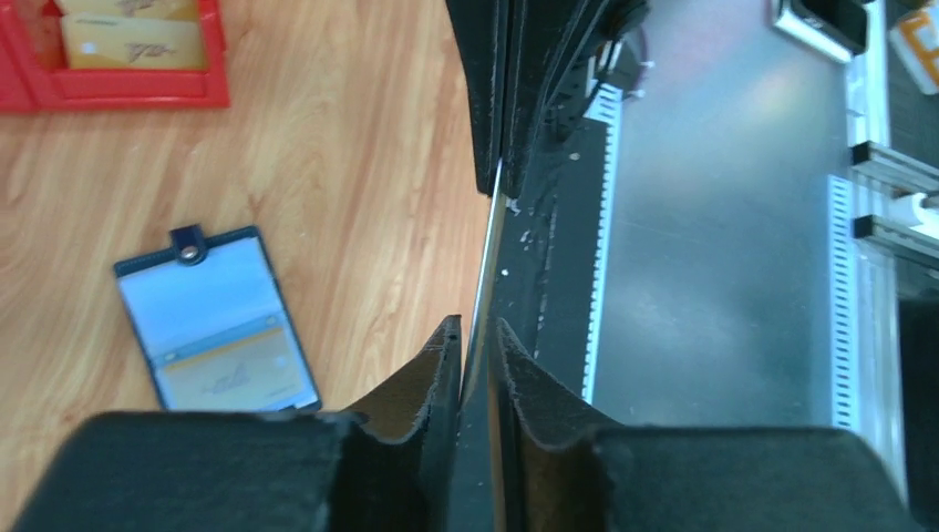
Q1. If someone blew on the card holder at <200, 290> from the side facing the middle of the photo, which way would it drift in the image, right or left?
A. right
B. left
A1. B

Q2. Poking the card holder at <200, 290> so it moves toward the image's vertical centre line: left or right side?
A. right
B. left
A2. B

